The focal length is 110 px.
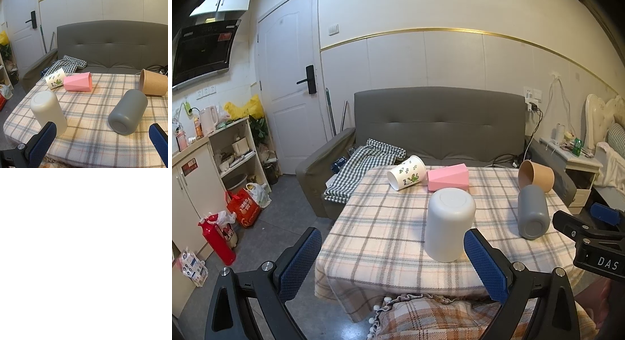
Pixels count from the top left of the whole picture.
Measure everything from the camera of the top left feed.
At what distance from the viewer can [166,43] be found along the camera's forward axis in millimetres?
740

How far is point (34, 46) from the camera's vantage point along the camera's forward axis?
1.464 metres

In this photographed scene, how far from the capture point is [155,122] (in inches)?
9.38

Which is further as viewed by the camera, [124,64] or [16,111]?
[124,64]

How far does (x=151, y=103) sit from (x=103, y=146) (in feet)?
0.675

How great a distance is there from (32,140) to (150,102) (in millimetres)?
343

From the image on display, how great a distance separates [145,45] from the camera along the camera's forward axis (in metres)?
0.831

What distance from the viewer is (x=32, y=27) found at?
1313 mm

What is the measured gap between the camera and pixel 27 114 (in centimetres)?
34.4

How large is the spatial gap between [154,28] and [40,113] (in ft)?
3.369

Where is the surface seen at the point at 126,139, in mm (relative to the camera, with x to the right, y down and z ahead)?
(94, 128, 221)

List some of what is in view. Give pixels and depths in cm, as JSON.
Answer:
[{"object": "grey cup", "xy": [127, 112], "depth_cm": 21.2}, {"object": "white leaf-print cup", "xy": [54, 78], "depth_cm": 42.9}, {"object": "grey sofa", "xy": [114, 47], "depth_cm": 95.8}, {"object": "pink cup", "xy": [78, 83], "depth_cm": 38.6}, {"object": "brown paper cup", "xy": [154, 82], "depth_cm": 28.9}]

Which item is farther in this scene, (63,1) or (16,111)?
(63,1)

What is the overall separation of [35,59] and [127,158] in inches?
68.48

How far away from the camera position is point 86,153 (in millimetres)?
209

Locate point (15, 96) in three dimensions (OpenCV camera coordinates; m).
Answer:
(-1.058, 0.173, 1.460)

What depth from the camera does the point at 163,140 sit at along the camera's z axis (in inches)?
2.31

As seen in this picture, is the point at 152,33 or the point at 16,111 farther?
the point at 152,33
